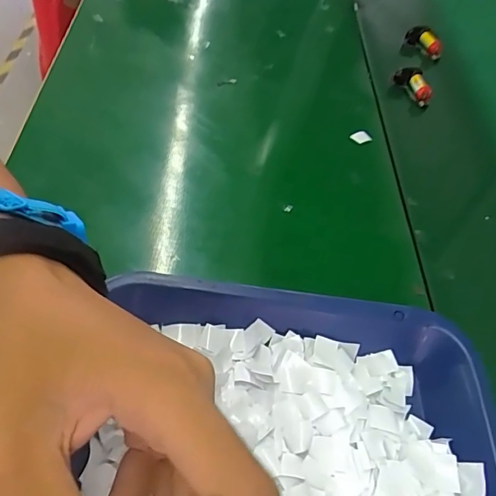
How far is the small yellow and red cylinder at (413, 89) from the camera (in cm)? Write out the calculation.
Opposite edges: (393, 74), (428, 105)
True size ≈ 5.3 cm
Apparent size = √((428 - 393)² + (105 - 74)²) = 47 px
Focal length ≈ 460 px
Distance = focal length × true size / apparent size = 460 × 5.3 / 47 = 51.9 cm
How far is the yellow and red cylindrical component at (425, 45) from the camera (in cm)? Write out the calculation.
Opposite edges: (407, 31), (441, 51)
True size ≈ 5.1 cm
Apparent size = √((441 - 407)² + (51 - 31)²) = 39 px
Distance = focal length × true size / apparent size = 460 × 5.1 / 39 = 60.2 cm
